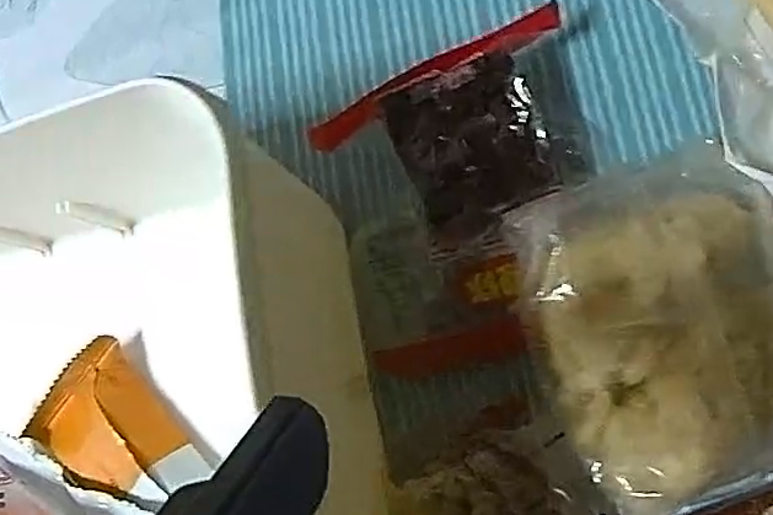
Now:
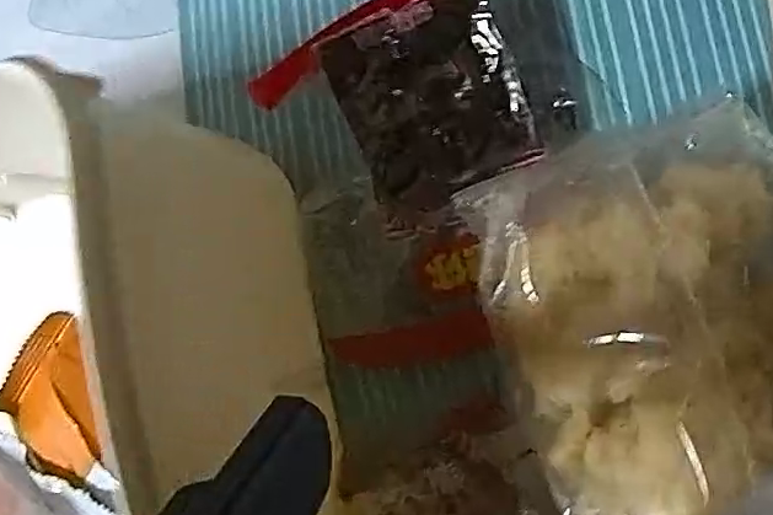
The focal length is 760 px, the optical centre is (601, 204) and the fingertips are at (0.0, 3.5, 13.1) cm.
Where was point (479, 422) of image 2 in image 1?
[506, 420]
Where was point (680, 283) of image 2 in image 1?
[684, 281]
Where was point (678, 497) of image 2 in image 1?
[693, 450]
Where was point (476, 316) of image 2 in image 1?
[509, 322]
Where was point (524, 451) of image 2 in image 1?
[550, 438]
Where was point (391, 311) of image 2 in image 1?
[431, 323]
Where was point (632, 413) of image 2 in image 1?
[648, 389]
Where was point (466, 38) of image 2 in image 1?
[501, 94]
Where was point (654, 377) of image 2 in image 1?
[665, 357]
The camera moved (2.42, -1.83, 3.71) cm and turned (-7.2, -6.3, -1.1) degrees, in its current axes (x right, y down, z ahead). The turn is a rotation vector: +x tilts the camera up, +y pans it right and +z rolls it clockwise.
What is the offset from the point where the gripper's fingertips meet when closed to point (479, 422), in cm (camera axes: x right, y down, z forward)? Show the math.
In image 1: (506, 420)
Lens distortion: small
With the camera's turn undone = (506, 420) rotated by (7.2, 6.3, 1.1) degrees = (588, 318)
Shift in x = 588 − 479 = 109 px
Pixels from centre = 588 − 601 = -13 px
Depth = (focal length × move right − pixels from centre × move ahead) / shift = (760 × 2.42 − (-13) × 3.71) / 109 = (1839.2 − (-48.23)) / 109 = 1887.43 / 109 = 17.3 cm
Right of the camera ≈ -2.9 cm
Down from the camera ≈ 5.2 cm
Offset = (right, down, depth) − fingertips = (-2.9, 5.2, 17.3) − (0.0, 3.5, 13.1) = (-2.9, 1.7, 4.2) cm
Between the fingers? no
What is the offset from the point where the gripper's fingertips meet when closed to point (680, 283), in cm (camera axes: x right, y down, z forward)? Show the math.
In image 1: (684, 281)
Lens distortion: small
With the camera's turn undone = (684, 281) rotated by (7.2, 6.3, 1.1) degrees = (769, 188)
Shift in y = 188 − 283 = -95 px
Pixels from centre = 188 − 204 = -16 px
Depth = (focal length × move down − pixels from centre × move ahead) / shift = (760 × (-1.83) − (-16) × 3.71) / (-95) = (-1390.8 − (-59.36)) / (-95) = -1331.44 / (-95) = 14.0 cm
Right of the camera = (x − centre x) × depth / focal length = (680 − 601) × 14.0 / 760 = 1.5 cm
Down from the camera = (y − centre y) × depth / focal length = (283 − 204) × 14.0 / 760 = 1.5 cm
Offset = (right, down, depth) − fingertips = (1.5, 1.5, 14.0) − (0.0, 3.5, 13.1) = (1.5, -2.0, 0.9) cm
Between the fingers? maybe
